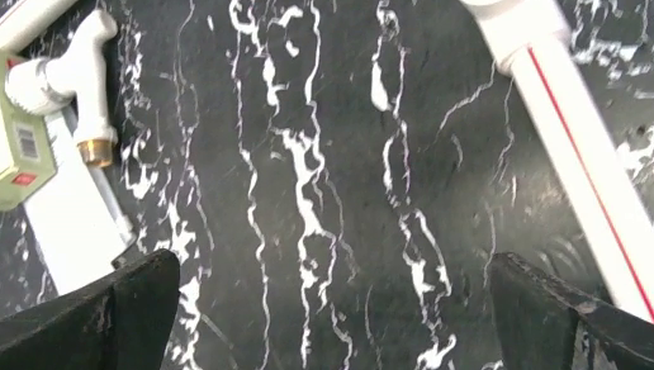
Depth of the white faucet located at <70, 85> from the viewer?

Estimated at 39.4 cm.

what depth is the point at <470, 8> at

I'd say 22.6 cm.

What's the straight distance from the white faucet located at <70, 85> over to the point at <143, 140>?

About 6.8 cm, straight-line.

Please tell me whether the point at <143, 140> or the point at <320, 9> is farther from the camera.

That would be the point at <143, 140>.

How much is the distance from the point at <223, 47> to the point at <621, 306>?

Looks like 26.7 cm.

